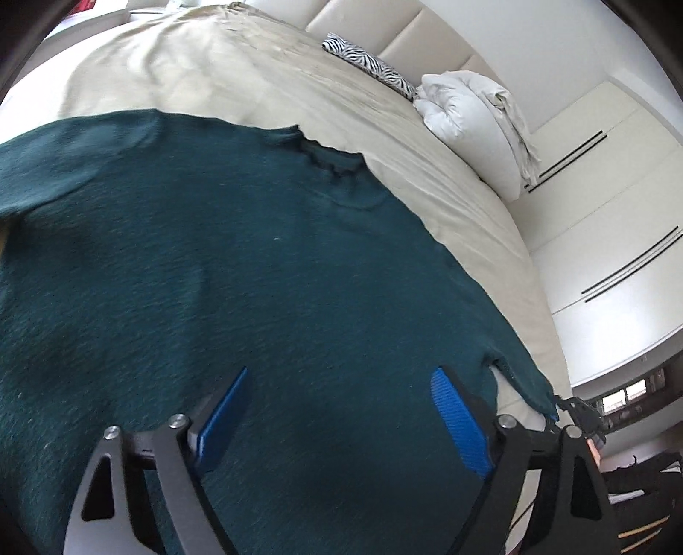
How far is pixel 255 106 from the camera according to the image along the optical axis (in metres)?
0.26

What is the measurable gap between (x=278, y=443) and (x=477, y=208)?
71.9 centimetres

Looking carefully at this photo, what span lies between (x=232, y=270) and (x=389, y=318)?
13.1 cm

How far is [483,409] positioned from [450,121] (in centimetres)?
107.1

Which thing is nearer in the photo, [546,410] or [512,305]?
[546,410]

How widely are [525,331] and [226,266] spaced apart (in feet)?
1.88

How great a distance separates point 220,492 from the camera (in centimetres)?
9.2

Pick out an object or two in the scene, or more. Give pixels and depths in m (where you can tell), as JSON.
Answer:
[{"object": "white folded duvet", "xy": [474, 124], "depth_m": 0.744}, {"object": "zebra pillow", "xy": [367, 62]}, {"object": "bed", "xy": [256, 85], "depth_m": 0.294}, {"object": "dark green knit sweater", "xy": [222, 273], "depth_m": 0.146}]

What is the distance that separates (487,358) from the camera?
0.931 ft

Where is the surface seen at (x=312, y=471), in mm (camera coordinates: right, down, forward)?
(-16, 105, 124)

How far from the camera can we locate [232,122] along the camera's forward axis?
0.22m

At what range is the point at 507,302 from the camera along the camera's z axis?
445mm

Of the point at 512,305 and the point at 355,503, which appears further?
the point at 512,305

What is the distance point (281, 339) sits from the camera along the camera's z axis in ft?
0.50

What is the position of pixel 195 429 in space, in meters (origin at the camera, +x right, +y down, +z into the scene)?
(-0.044, 0.042, 0.062)

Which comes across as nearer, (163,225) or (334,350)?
(163,225)

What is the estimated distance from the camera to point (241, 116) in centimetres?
23.8

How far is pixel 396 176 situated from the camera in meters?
0.39
